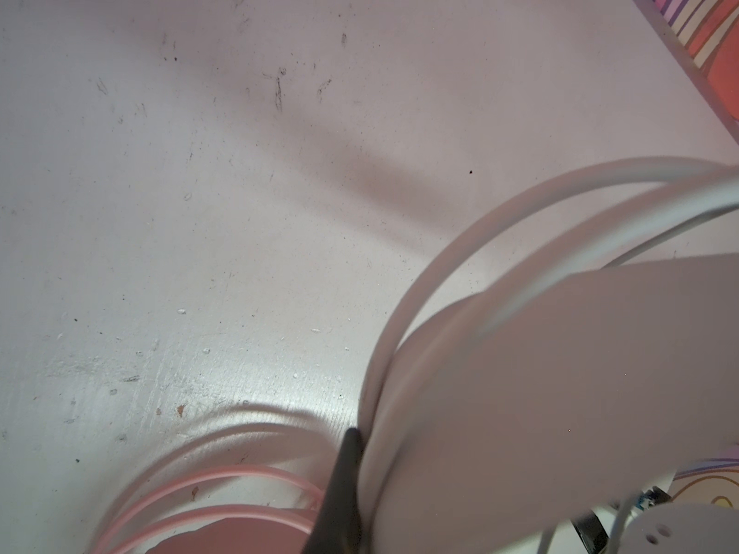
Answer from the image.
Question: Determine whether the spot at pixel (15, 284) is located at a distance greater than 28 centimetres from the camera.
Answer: nope

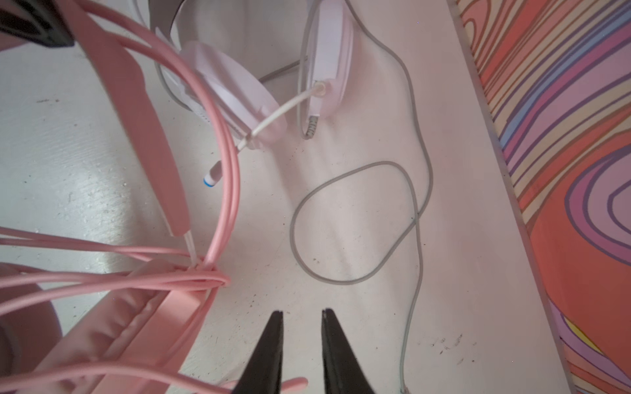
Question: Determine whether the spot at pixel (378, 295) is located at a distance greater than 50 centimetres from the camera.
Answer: nope

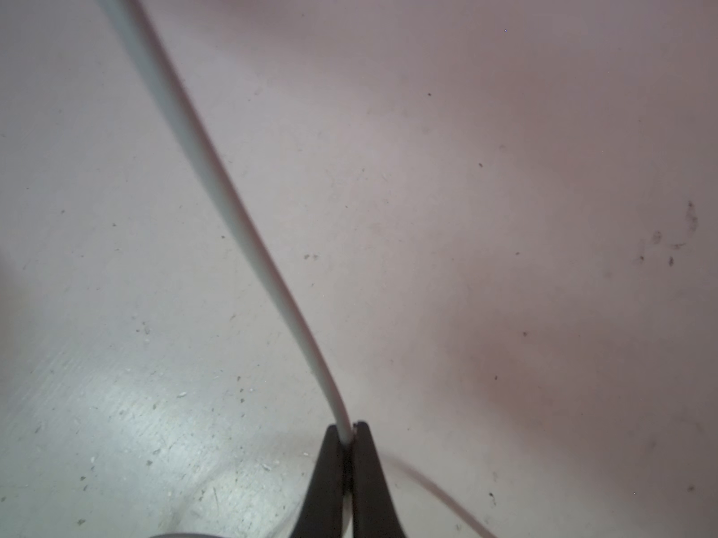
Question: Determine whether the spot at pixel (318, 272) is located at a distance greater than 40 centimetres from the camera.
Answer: nope

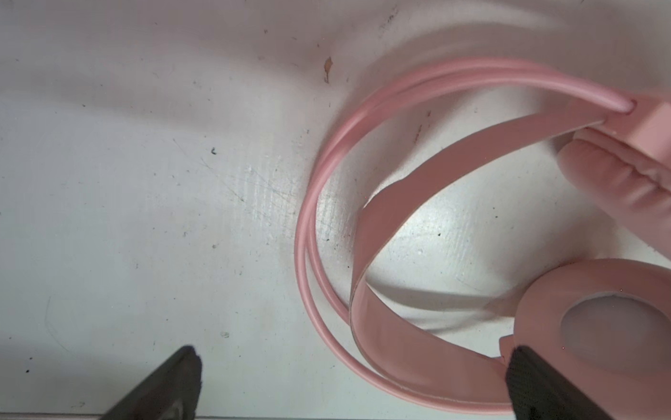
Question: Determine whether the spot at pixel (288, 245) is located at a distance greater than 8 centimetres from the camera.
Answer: yep

